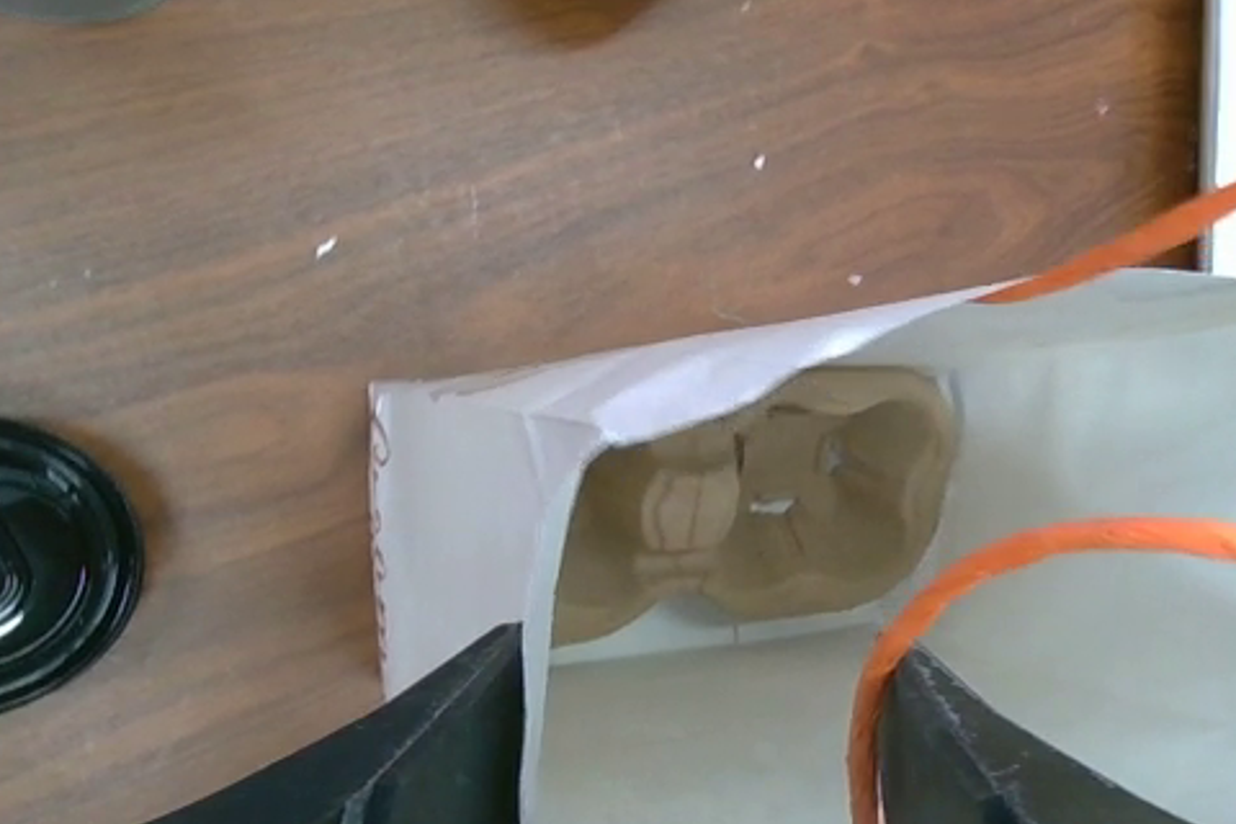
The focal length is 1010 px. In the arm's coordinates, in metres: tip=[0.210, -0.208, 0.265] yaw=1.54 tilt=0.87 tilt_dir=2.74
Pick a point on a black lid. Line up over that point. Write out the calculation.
Black lid: at (32, 542)
Going straight down, the gripper lands at: (467, 514)
Error right in the picture ≈ -0.134 m
Error up in the picture ≈ -0.003 m
Picture right, in the arm's axes = (cos(yaw), sin(yaw)) = (cos(1.54), sin(1.54)) = (0.031, 1.000)
Picture up, in the arm's axes = (-sin(yaw), cos(yaw)) = (-1.000, 0.031)
Move = error right · picture right + error up · picture up = -0.134 · (0.031, 1.000) + (-0.003) · (-1.000, 0.031) = (-0.001, -0.134) m
New position = tip + move = (0.210, -0.208) + (-0.001, -0.134) = (0.209, -0.342) m
Length of the move = √((-0.001)² + (-0.134)²) = 0.134 m
Lined up already (within 0.02 m)? 0.134 ≥ 0.02, so no
